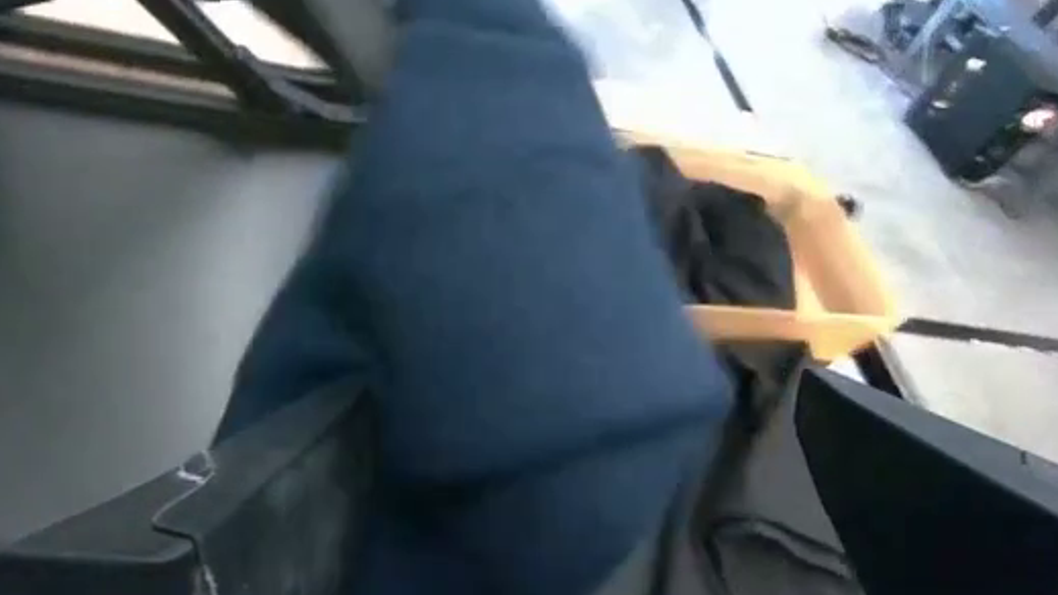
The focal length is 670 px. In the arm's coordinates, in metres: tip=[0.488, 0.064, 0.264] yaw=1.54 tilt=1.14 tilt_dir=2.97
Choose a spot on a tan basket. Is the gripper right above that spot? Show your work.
Tan basket: at (847, 318)
Spot straight below the gripper: (607, 402)
Gap right in the image ≈ 0.290 m
Gap up in the image ≈ 0.266 m
Image right, in the arm's axes = (cos(yaw), sin(yaw)) = (cos(1.54), sin(1.54)) = (0.031, 1.000)
Image up, in the arm's axes = (-sin(yaw), cos(yaw)) = (-1.000, 0.031)
Move = gap right × image right + gap up × image up = 0.290 × (0.031, 1.000) + 0.266 × (-1.000, 0.031) = (-0.257, 0.298) m
Target = tip + move = (0.488, 0.064) + (-0.257, 0.298) = (0.231, 0.362) m
Length of the move = √((-0.257)² + 0.298²) = 0.394 m
Lined up (within 0.02 m)? 0.394 ≥ 0.02, so no
